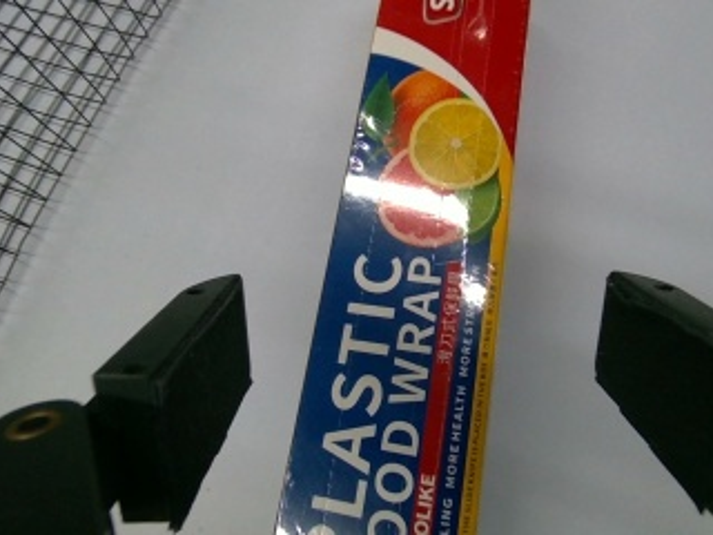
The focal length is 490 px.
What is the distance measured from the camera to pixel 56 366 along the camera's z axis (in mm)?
207

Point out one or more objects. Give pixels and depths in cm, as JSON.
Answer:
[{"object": "box", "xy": [413, 313], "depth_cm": 13.5}]

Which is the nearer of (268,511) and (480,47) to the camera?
(480,47)

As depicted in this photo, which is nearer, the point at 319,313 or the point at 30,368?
the point at 319,313

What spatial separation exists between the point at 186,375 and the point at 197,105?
0.197 metres

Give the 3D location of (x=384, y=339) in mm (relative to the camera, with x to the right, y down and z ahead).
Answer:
(8, 20, 135)

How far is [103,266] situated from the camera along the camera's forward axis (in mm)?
217

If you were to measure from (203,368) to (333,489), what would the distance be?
0.067 meters

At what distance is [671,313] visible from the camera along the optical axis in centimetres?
7.5

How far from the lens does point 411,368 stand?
0.431 feet

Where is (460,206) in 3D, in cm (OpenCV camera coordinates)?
(3.1, -1.8, 14.2)

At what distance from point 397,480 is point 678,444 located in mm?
69

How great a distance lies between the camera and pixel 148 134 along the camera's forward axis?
0.769 ft

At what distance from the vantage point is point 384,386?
5.16 inches

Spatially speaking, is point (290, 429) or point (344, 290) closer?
point (344, 290)

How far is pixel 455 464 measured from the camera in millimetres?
123

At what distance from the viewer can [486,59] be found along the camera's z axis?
156 mm

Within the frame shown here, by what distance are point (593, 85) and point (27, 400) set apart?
11.01 inches
